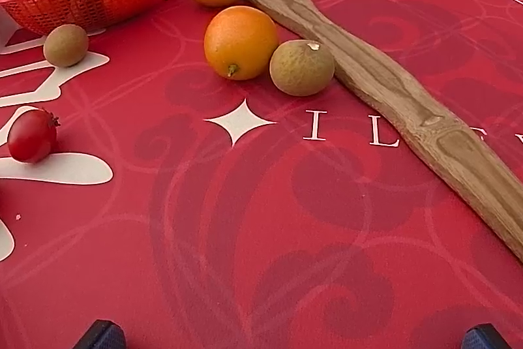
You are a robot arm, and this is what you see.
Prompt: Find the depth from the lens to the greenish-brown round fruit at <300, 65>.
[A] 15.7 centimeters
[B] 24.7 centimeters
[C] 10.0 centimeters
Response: A

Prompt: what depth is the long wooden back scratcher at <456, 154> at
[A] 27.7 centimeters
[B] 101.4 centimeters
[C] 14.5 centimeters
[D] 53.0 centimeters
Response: C

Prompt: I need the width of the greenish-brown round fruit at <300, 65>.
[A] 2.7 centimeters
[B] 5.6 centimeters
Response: A

